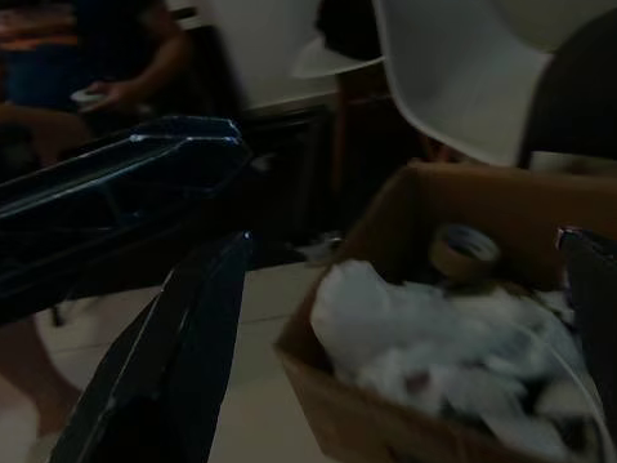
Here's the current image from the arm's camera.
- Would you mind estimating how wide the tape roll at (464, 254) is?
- 7.2 centimeters
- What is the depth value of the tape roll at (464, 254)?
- 58.4 centimeters
